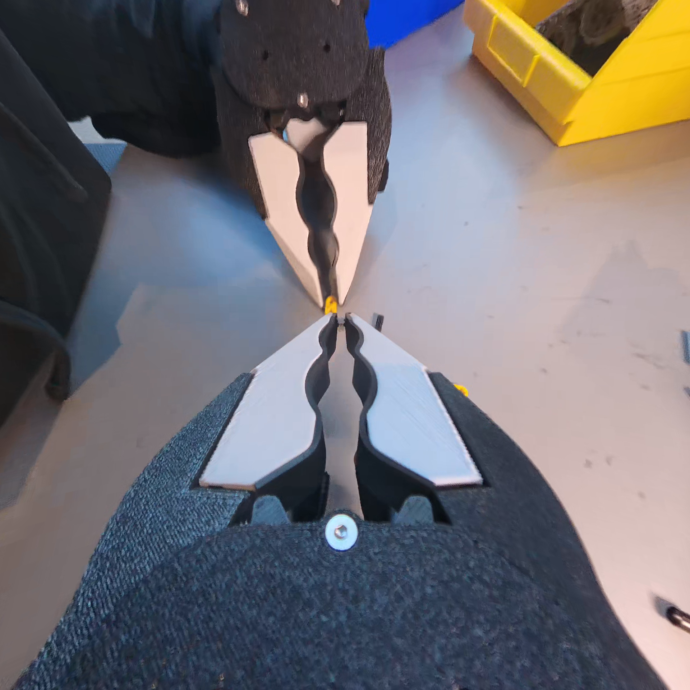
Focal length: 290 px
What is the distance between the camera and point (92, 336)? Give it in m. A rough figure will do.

0.20 metres

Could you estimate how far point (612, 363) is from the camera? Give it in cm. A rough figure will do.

18 centimetres

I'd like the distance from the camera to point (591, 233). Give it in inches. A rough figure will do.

9 inches

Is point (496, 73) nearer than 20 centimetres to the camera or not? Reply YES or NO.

NO

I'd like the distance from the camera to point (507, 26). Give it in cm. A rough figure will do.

27 centimetres

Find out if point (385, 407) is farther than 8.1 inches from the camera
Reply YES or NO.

NO

